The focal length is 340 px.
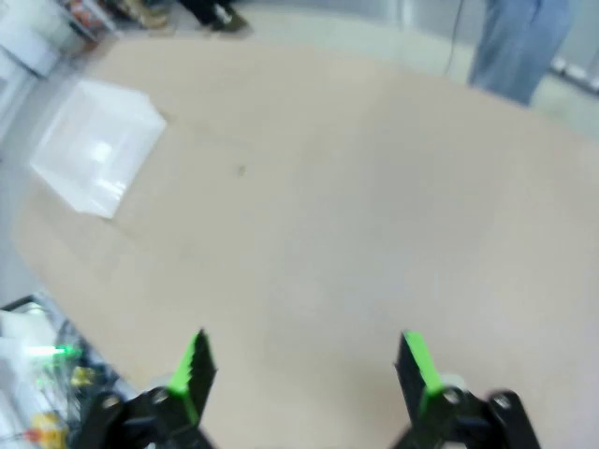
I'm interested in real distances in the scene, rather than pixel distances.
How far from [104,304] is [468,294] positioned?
0.525 meters

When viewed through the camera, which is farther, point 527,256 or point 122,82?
point 122,82

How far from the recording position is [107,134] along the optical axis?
0.580m

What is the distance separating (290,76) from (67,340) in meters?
0.744

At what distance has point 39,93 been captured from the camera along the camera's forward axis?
2367mm

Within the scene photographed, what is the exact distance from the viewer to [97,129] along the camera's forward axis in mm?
594

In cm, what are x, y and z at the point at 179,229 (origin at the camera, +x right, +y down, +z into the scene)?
(-17.8, -0.7, 46.8)

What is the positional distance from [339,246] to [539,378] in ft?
0.956

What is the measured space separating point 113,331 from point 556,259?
62.5cm

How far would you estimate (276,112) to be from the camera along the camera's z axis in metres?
0.478

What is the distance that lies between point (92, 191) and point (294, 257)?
16.65 inches

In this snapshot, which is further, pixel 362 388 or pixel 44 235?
pixel 44 235

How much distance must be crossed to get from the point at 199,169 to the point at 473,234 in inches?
15.26

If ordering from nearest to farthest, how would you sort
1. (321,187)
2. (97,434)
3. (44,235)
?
(97,434) → (321,187) → (44,235)

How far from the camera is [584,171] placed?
1.117 feet

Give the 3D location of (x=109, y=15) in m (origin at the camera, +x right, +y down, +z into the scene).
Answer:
(-1.553, -1.772, 2.002)

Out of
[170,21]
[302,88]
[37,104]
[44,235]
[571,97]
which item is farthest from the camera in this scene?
[37,104]

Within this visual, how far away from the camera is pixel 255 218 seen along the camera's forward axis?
0.440 metres

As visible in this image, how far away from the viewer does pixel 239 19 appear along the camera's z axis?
5.908 feet

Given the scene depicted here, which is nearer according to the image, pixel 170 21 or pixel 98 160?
pixel 98 160

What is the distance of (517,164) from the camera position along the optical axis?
1.213ft

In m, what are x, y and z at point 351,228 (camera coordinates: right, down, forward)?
(0.059, -0.007, 0.403)

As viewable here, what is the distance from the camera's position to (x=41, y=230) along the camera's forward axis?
574 millimetres
